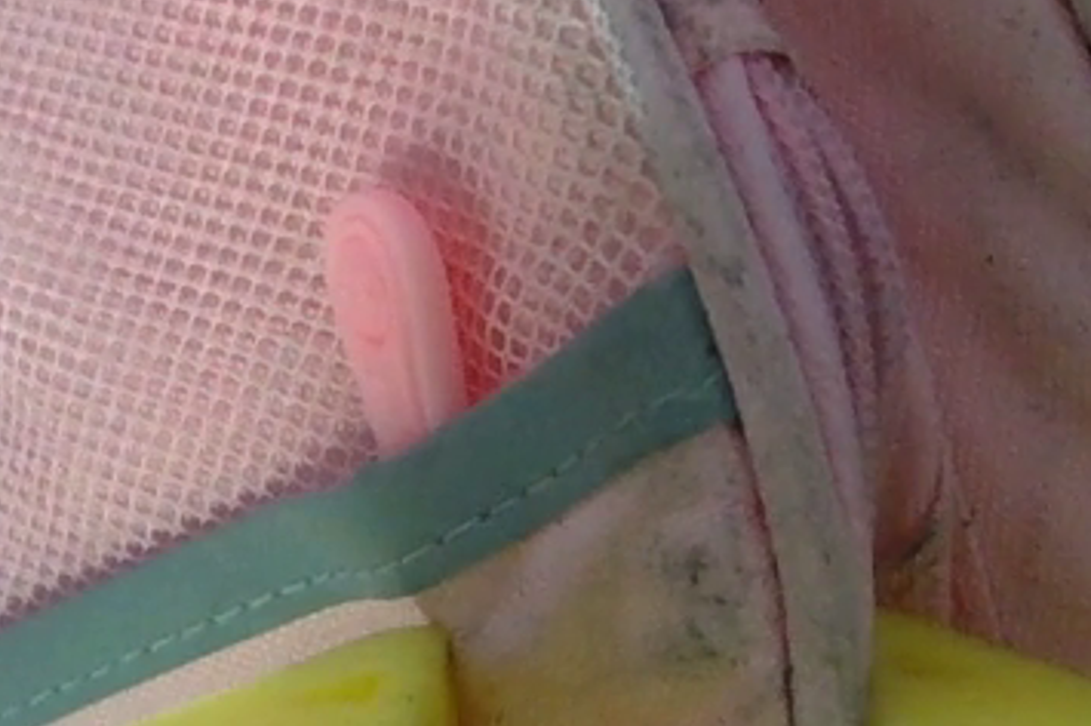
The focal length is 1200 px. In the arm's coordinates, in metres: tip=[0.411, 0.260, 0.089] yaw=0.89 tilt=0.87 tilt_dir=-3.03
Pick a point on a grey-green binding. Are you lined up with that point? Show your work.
Grey-green binding: at (235, 549)
Going straight down, the gripper lands at: (630, 668)
Error right in the image ≈ -0.020 m
Error up in the image ≈ 0.011 m
Image right, in the arm's axes = (cos(yaw), sin(yaw)) = (cos(0.89), sin(0.89)) = (0.629, 0.777)
Image up, in the arm's axes = (-sin(yaw), cos(yaw)) = (-0.777, 0.629)
Move = error right · image right + error up · image up = -0.020 · (0.629, 0.777) + 0.011 · (-0.777, 0.629) = (-0.021, -0.009) m
Target = tip + move = (0.411, 0.260) + (-0.021, -0.009) = (0.390, 0.251) m
Length of the move = √((-0.021)² + (-0.009)²) = 0.023 m
Lined up (within 0.02 m)? 0.023 ≥ 0.02, so no
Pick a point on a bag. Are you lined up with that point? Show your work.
Bag: at (1061, 13)
Going straight down, the gripper lands at: (630, 668)
Error right in the image ≈ 0.030 m
Error up in the image ≈ 0.050 m
Image right, in the arm's axes = (cos(yaw), sin(yaw)) = (cos(0.89), sin(0.89)) = (0.629, 0.777)
Image up, in the arm's axes = (-sin(yaw), cos(yaw)) = (-0.777, 0.629)
Move = error right · image right + error up · image up = 0.030 · (0.629, 0.777) + 0.050 · (-0.777, 0.629) = (-0.020, 0.055) m
Target = tip + move = (0.411, 0.260) + (-0.020, 0.055) = (0.391, 0.315) m
Length of the move = √((-0.020)² + 0.055²) = 0.059 m
Lined up (within 0.02 m)? 0.059 ≥ 0.02, so no
